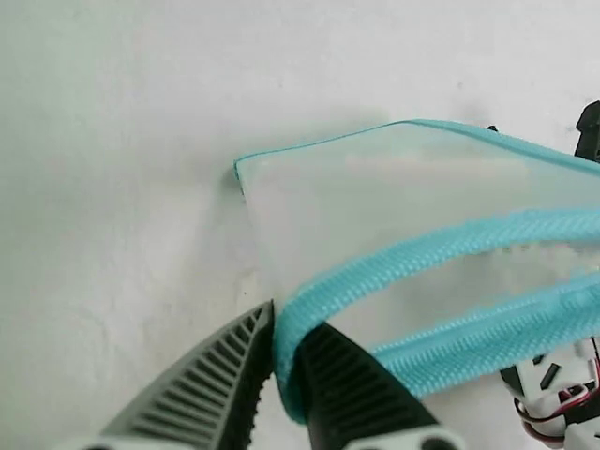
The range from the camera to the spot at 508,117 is 27.6cm.
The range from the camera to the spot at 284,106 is 26.5cm.
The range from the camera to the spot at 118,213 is 26.4cm.
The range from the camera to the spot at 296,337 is 10.7cm.
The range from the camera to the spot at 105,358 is 27.1cm.
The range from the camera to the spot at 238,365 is 10.0cm.
